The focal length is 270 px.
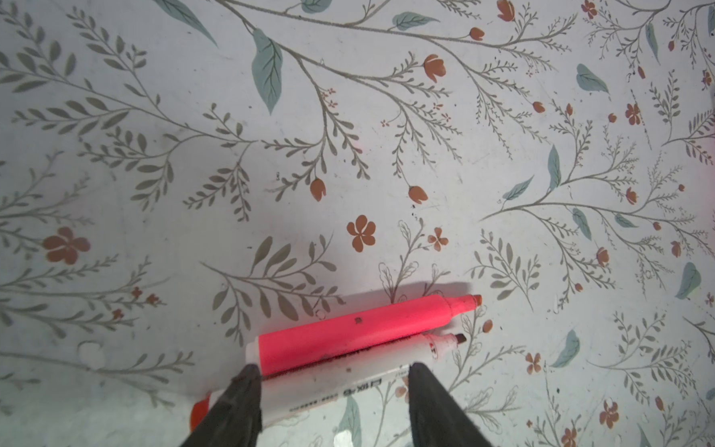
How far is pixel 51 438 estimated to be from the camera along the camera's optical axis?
0.094m

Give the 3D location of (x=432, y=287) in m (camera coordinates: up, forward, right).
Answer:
(-0.033, 0.153, 0.040)

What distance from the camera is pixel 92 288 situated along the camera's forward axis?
0.103 metres

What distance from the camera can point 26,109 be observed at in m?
0.101

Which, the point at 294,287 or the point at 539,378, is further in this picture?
the point at 539,378

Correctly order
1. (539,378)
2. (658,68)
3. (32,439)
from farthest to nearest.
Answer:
(658,68), (539,378), (32,439)

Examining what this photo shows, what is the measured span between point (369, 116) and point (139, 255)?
128 mm

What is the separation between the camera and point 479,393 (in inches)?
6.15

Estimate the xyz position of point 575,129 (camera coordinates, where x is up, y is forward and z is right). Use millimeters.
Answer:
(61, 201, 152)

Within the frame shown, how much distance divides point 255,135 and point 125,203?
0.205 feet

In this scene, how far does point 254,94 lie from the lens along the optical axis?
0.431 feet

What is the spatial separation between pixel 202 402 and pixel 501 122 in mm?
215

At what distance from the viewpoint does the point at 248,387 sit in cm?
7.8

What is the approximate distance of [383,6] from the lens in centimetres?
16.0

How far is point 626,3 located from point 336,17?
0.807 ft

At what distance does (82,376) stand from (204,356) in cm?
4.5

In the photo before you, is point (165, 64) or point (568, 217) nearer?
point (165, 64)

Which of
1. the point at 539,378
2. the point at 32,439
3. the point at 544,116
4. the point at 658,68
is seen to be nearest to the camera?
the point at 32,439

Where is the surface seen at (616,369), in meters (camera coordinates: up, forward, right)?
(-0.090, 0.190, 0.169)

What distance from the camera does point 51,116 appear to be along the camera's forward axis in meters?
0.104

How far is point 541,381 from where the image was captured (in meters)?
0.171

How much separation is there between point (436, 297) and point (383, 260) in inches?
1.28

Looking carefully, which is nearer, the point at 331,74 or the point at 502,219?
the point at 331,74
